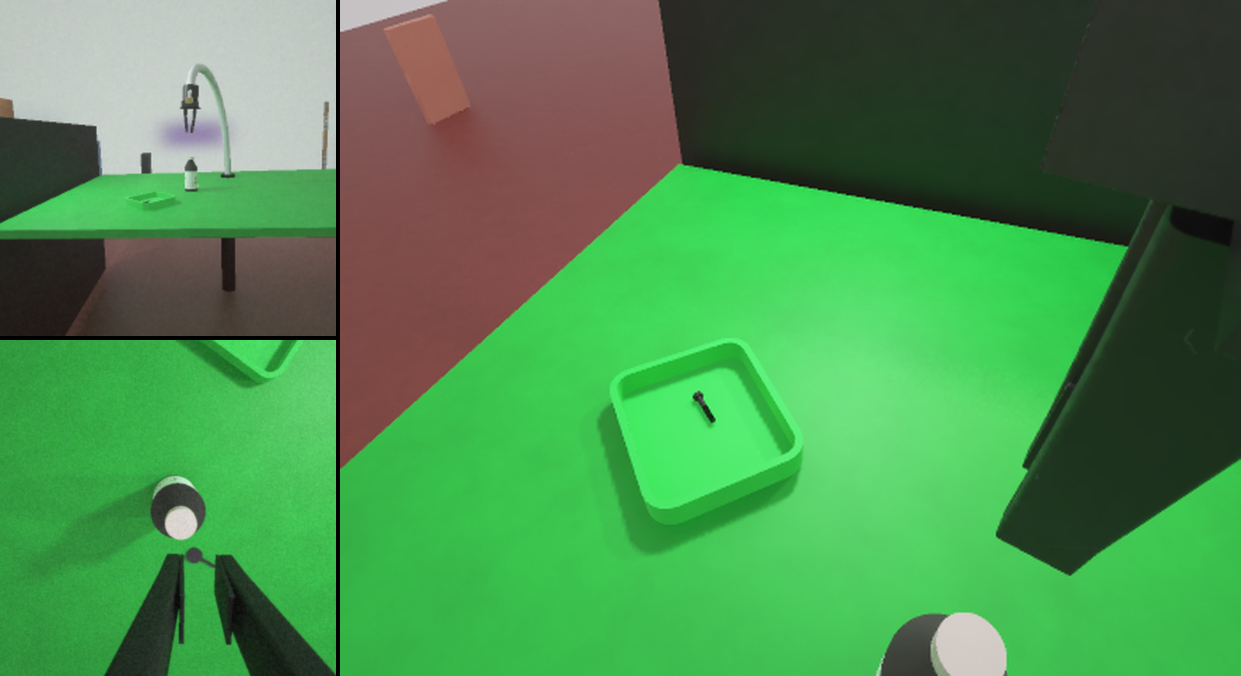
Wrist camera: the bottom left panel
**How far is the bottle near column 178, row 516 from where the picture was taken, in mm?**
252 mm

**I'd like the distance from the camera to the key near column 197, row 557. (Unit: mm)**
434 mm

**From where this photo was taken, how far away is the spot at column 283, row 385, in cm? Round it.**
38 cm

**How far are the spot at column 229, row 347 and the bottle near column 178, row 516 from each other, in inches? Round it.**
10 in

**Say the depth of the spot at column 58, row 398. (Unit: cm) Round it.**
39 cm

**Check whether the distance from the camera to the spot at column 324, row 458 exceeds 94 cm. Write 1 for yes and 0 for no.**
0

